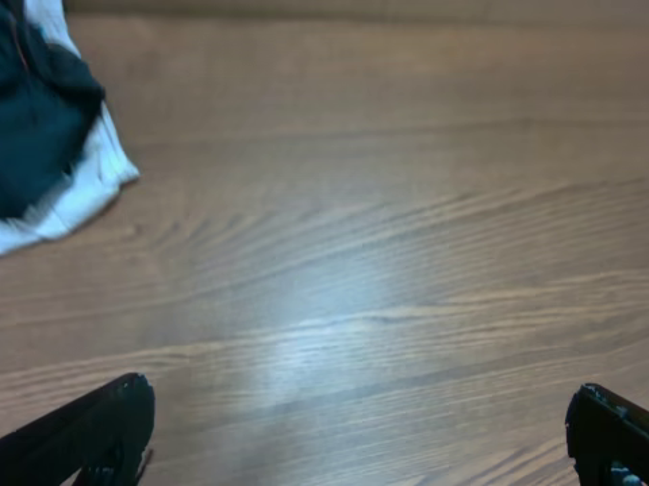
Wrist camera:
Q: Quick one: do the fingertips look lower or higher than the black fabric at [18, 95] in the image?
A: Lower
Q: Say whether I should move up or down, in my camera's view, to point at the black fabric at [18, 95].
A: Up
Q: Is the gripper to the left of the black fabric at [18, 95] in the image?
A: No
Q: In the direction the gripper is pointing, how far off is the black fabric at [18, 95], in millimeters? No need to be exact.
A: 281 millimeters
